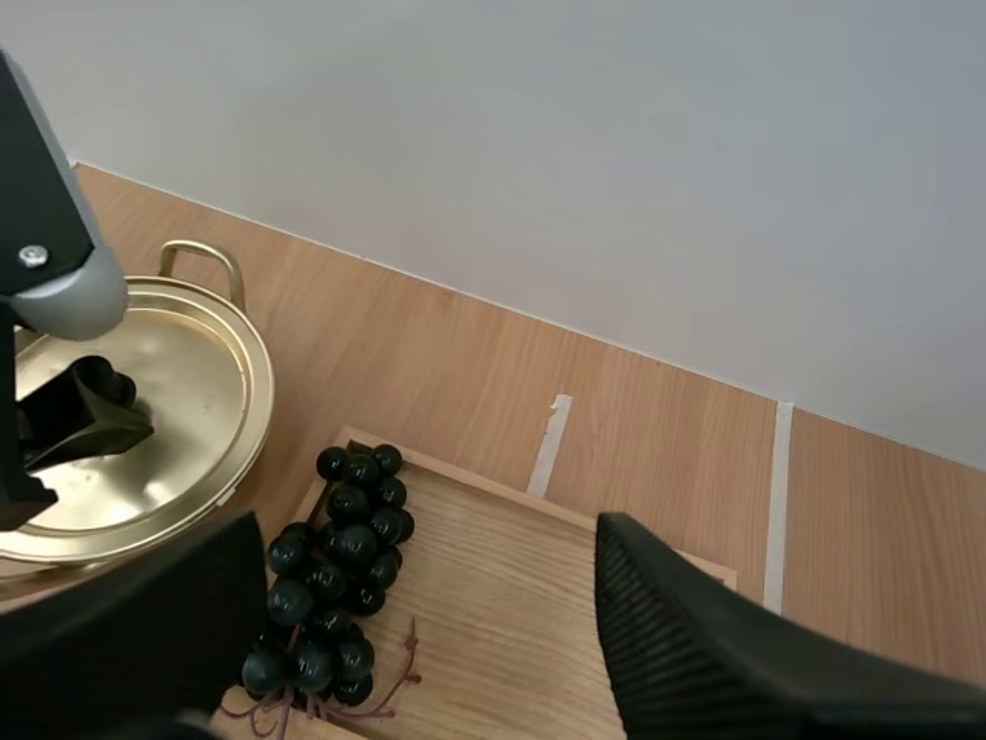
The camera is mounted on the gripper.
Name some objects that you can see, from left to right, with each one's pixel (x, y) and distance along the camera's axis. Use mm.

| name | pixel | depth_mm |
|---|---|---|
| gold metal pot | [202, 372] | 336 |
| dark grape bunch | [310, 654] | 284 |
| wooden tray | [495, 581] | 356 |

